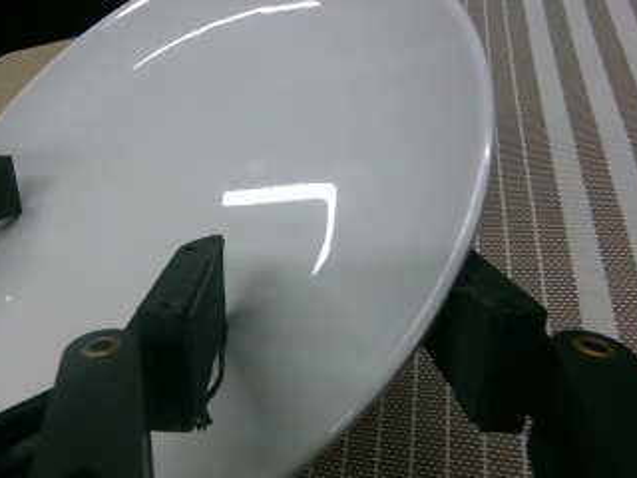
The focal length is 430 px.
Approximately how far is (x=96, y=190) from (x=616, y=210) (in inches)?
8.76

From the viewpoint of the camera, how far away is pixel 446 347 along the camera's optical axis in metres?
0.082

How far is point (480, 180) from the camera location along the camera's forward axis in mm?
80

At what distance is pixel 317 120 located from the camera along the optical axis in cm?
10.8

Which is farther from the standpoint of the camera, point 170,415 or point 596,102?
point 596,102

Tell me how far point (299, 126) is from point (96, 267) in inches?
2.80

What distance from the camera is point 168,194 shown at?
13.0cm

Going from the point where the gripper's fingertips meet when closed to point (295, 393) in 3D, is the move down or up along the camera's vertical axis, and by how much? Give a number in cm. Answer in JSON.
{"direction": "down", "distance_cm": 2.1}

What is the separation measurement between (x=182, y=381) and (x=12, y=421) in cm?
2.4

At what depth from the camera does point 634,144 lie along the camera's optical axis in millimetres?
226

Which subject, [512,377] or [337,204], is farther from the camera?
[337,204]

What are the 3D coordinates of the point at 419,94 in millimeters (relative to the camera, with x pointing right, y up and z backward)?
(21, 31, -94)

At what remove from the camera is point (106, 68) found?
176 millimetres

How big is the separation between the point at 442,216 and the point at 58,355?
0.312 ft

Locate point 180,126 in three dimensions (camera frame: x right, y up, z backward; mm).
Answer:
(-49, 40, -149)

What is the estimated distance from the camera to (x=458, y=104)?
0.088m

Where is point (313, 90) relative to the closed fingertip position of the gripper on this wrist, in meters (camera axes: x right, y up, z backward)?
(-0.001, 0.046, -0.004)

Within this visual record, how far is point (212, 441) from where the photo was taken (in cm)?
8.0

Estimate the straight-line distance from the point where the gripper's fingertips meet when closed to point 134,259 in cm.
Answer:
5.1

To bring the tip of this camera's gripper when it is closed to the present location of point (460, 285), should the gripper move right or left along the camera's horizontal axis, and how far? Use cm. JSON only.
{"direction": "right", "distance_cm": 2.5}

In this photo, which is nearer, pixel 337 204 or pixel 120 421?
pixel 120 421

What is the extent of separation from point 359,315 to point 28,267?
11.3 cm

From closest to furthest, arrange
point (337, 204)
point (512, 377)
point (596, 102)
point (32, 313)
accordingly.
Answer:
point (512, 377), point (337, 204), point (32, 313), point (596, 102)

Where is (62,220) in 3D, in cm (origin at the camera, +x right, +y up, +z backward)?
(-8.9, 0.7, -14.4)

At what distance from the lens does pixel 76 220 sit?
142mm

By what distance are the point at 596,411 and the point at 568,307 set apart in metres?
0.148

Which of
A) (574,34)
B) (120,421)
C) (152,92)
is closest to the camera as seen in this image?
(120,421)
